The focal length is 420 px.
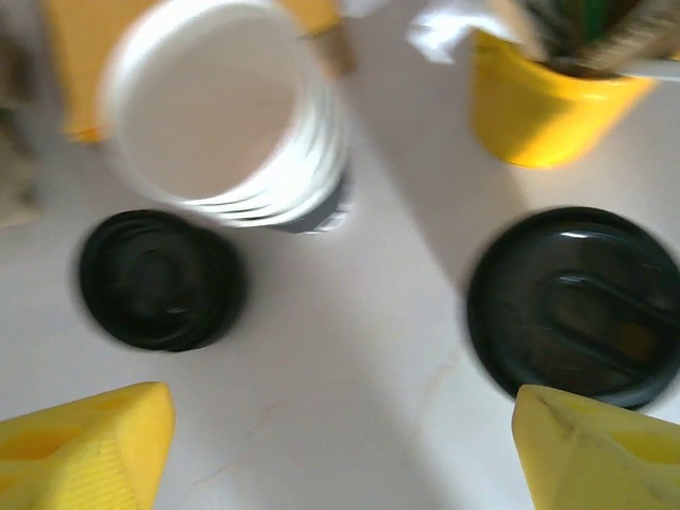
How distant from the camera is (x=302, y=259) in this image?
312 millimetres

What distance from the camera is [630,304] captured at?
0.162 meters

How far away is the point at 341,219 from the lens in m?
0.305

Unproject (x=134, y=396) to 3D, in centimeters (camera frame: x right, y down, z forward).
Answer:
(-4.0, 2.8, 8.2)

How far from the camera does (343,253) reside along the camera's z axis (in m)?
0.306

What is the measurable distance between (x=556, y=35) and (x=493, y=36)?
1.09 inches

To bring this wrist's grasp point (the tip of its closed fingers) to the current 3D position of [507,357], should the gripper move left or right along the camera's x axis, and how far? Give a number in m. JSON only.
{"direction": "right", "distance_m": 0.067}

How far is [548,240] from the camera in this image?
17.1 centimetres

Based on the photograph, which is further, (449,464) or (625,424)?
(449,464)

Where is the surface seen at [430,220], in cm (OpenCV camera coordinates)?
(6.6, -2.4, 29.6)

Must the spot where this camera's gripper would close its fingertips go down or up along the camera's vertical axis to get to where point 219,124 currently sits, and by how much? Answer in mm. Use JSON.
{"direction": "up", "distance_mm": 83}

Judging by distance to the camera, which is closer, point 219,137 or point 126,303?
point 219,137

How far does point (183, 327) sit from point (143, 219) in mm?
72

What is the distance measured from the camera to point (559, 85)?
18.2cm

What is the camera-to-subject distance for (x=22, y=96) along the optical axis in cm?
35.8

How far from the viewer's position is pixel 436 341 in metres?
0.286

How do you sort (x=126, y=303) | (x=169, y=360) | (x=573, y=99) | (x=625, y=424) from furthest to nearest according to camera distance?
(x=169, y=360) → (x=126, y=303) → (x=573, y=99) → (x=625, y=424)

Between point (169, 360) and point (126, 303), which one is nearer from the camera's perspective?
point (126, 303)

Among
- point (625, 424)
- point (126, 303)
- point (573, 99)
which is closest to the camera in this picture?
point (625, 424)

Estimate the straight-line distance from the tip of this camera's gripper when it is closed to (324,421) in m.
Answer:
0.218

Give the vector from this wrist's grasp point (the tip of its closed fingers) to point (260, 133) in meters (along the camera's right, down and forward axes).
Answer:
(-0.030, -0.079, 0.060)

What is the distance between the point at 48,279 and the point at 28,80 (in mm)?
182

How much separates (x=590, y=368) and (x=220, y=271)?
0.684 ft

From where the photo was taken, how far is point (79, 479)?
6.3 centimetres

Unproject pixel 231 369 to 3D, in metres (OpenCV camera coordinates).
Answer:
(-0.080, 0.086, 0.313)

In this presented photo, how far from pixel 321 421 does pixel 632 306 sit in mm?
209

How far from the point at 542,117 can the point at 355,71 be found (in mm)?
157
